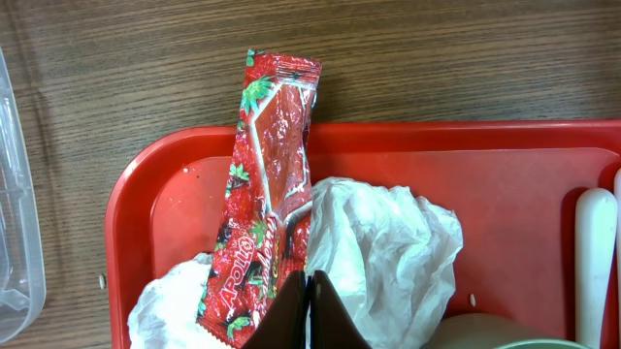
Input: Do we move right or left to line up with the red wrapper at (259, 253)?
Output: left
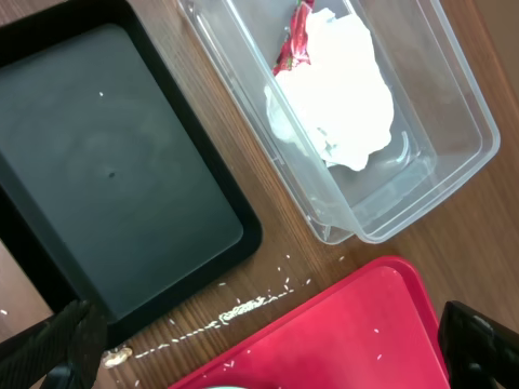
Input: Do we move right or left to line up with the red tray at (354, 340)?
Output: right
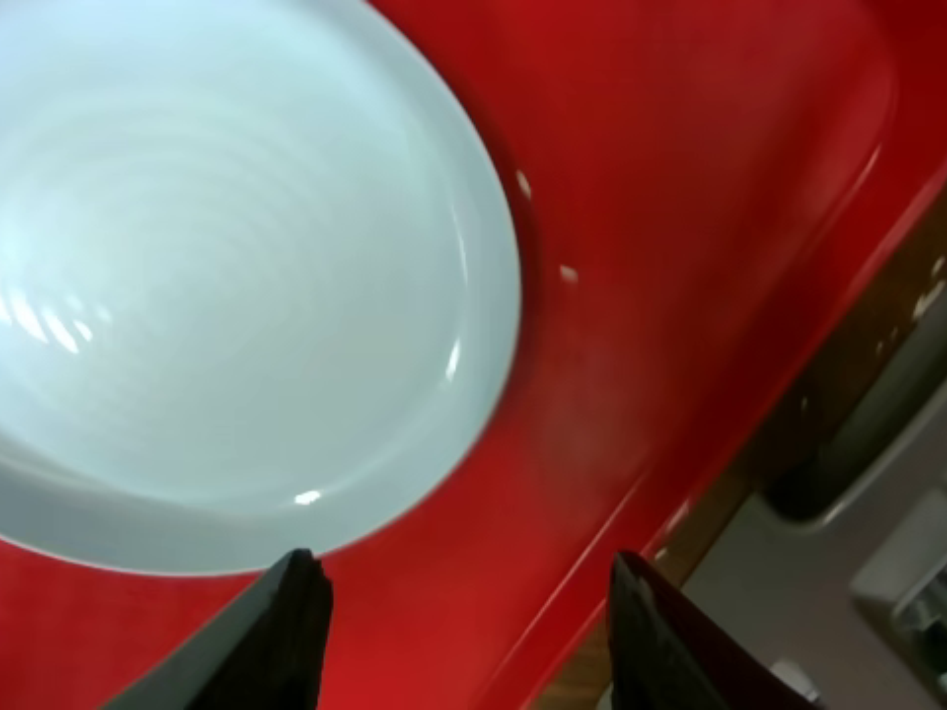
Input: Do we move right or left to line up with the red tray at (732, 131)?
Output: right
